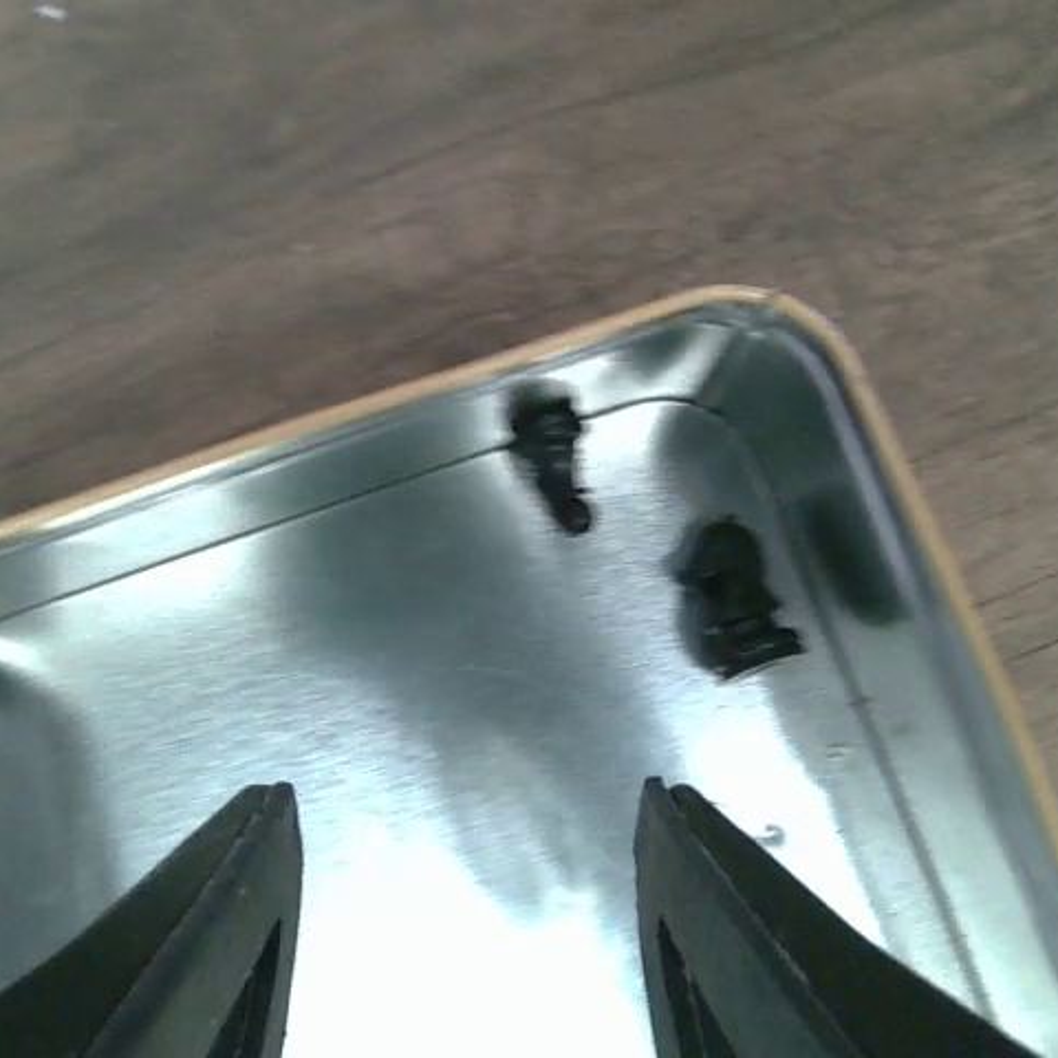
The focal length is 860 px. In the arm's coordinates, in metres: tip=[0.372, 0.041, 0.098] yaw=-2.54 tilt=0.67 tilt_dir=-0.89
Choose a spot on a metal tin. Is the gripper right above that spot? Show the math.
Metal tin: pixel (340, 605)
Spot straight below the gripper: (488, 791)
Error right in the picture ≈ -0.030 m
Error up in the picture ≈ 0.038 m
Picture right, in the arm's axes = (cos(yaw), sin(yaw)) = (cos(-2.54), sin(-2.54)) = (-0.824, -0.566)
Picture up, in the arm's axes = (-sin(yaw), cos(yaw)) = (0.566, -0.824)
Move = error right × picture right + error up × picture up = -0.030 × (-0.824, -0.566) + 0.038 × (0.566, -0.824) = (0.046, -0.014) m
New position = tip + move = (0.372, 0.041) + (0.046, -0.014) = (0.418, 0.027) m
Distance to move = √(0.046² + (-0.014)²) = 0.048 m
Lined up (within 0.02 m)? 0.048 ≥ 0.02, so no
